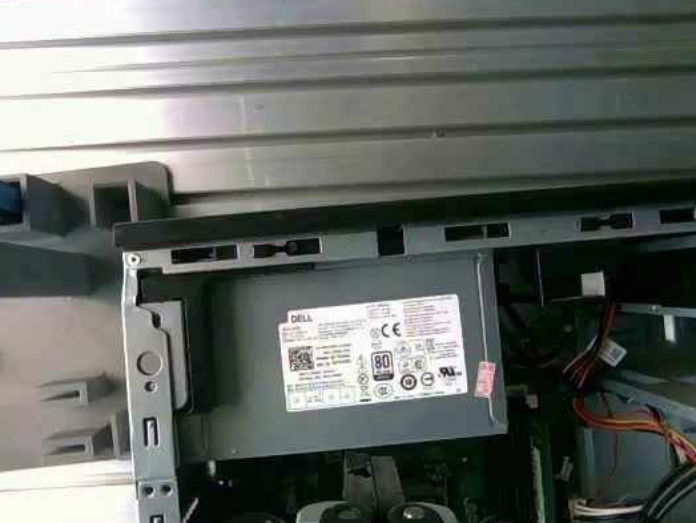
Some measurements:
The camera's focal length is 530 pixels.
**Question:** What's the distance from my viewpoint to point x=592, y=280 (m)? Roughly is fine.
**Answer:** Roughly 0.23 m from the viewpoint.

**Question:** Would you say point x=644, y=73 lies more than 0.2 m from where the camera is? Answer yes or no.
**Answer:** yes

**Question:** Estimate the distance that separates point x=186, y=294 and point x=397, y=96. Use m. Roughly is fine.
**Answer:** ~0.25 m

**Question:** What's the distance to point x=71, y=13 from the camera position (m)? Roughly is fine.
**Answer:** Depth: 0.38 m.

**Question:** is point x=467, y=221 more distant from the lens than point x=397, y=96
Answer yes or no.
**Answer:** no

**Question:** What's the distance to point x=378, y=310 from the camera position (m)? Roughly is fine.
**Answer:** 0.22 m, roughly.

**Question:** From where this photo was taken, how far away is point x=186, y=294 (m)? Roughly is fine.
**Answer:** Estimated at 0.21 m.

